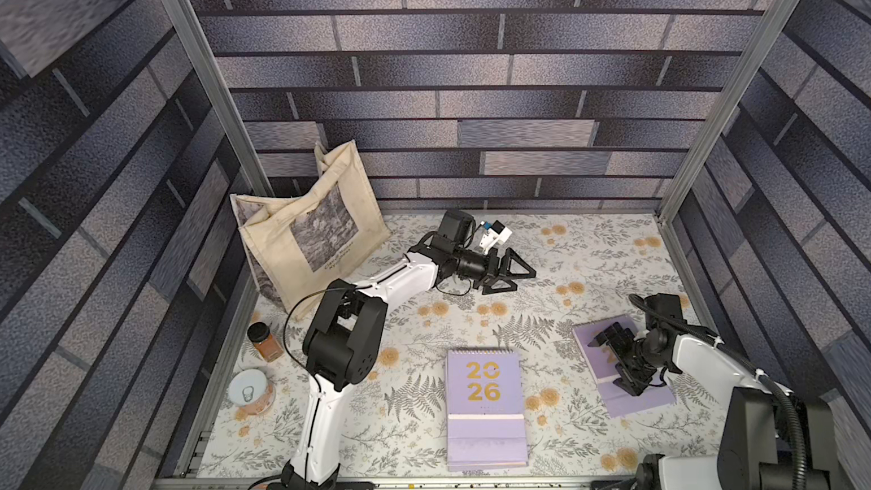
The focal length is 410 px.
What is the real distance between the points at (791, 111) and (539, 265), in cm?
61.5
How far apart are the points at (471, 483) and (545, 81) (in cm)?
88.8
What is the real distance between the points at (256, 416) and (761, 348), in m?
1.090
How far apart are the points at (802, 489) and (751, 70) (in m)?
0.879
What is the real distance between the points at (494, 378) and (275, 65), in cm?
84.5
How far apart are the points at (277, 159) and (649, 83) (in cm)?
97.3
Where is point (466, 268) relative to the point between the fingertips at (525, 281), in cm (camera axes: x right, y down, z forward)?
-12.7, -3.1, -4.4
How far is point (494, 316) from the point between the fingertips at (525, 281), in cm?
17.4
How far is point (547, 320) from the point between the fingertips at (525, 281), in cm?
18.8
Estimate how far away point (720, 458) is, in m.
0.485
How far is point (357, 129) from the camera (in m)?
1.063
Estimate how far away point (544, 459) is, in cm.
81.1
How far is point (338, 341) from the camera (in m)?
0.574
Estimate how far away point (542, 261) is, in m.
1.123
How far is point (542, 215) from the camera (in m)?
1.240
